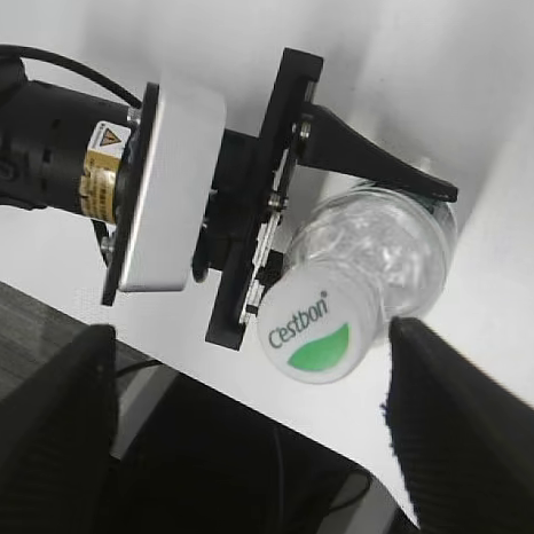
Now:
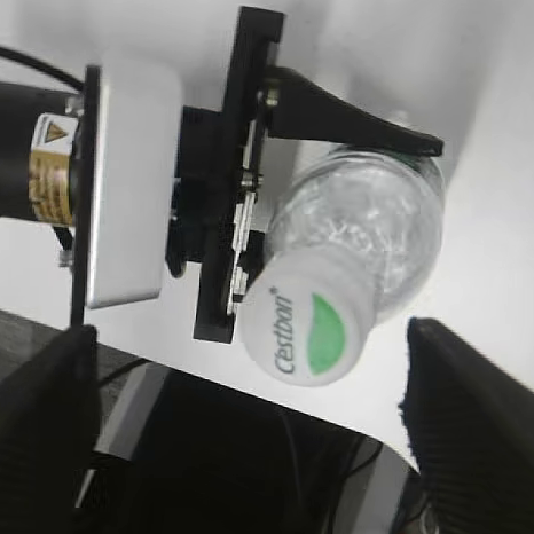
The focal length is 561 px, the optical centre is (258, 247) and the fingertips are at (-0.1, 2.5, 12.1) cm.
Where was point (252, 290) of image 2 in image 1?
[269, 294]
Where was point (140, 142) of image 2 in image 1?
[189, 151]
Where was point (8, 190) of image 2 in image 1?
[61, 183]
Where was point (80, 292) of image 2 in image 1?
[115, 277]
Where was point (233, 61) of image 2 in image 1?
[273, 94]
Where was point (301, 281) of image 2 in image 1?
[313, 291]
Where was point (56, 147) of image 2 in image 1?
[109, 151]
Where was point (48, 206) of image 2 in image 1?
[94, 202]
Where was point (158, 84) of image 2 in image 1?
[207, 106]
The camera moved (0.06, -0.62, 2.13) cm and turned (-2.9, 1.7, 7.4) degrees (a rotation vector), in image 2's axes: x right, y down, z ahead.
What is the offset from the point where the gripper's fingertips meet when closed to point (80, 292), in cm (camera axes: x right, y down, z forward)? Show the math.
Same point in image 1: (115, 277)
Lens distortion: small
With the camera's turn undone = (115, 277) rotated by (2.9, -1.7, -7.4) degrees = (101, 268)
Disparity in y = 268 − 292 = -24 px
Pixels from centre = 268 − 247 = 21 px
Depth = (focal length × move down − pixels from centre × move ahead) / disparity = (561 × (-0.62) − 21 × 2.13) / (-24) = (-347.82 − 44.73) / (-24) = -392.55 / (-24) = 16.4 cm
Right of the camera = (x − centre x) × depth / focal length = (80 − 258) × 16.4 / 561 = -5.2 cm
Down from the camera = (y − centre y) × depth / focal length = (292 − 247) × 16.4 / 561 = 1.3 cm
Offset = (right, down, depth) − fingertips = (-5.2, 1.3, 16.4) − (-0.1, 2.5, 12.1) = (-5.1, -1.2, 4.3) cm
Would closing now pinch that exact spot? no
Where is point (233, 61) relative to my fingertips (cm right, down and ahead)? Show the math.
Same point in image 1: (273, 94)
Lens distortion: small
With the camera's turn undone = (273, 94) rotated by (2.9, -1.7, -7.4) degrees = (235, 63)
Disparity in x = 235 − 233 = 2 px, too small to triangulate
Estimated depth ≈ 22.4 cm
Right of the camera = (x − centre x) × depth / focal length = (233 − 258) × 22.4 / 561 = -1.0 cm
Down from the camera = (y − centre y) × depth / focal length = (61 − 247) × 22.4 / 561 = -7.4 cm
Offset = (right, down, depth) − fingertips = (-1.0, -7.4, 22.4) − (-0.1, 2.5, 12.1) = (-0.9, -9.9, 10.3) cm
Would closing now pinch that exact spot? no
